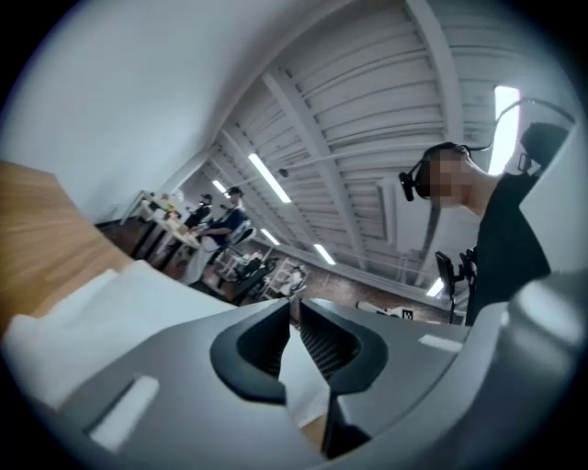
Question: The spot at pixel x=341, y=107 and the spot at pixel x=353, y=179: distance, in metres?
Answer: 1.140m

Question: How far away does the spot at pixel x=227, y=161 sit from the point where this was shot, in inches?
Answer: 151.7in

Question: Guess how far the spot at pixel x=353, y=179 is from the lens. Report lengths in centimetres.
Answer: 216.1cm

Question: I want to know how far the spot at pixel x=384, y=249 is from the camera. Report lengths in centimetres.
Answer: 315.7cm

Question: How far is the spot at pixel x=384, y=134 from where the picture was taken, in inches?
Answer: 51.1in

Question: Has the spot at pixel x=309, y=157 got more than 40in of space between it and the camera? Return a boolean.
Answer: true

